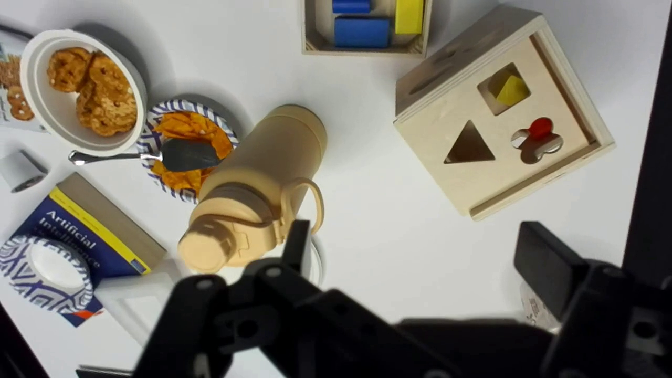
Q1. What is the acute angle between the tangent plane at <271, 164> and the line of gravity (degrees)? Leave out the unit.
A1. 1

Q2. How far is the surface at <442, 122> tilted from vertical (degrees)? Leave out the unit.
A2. 86

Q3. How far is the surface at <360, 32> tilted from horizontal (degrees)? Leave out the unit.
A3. 2

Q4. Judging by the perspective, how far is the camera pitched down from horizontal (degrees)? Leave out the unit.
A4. 60

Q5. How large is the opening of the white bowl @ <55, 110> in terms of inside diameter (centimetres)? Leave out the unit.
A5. 14.4

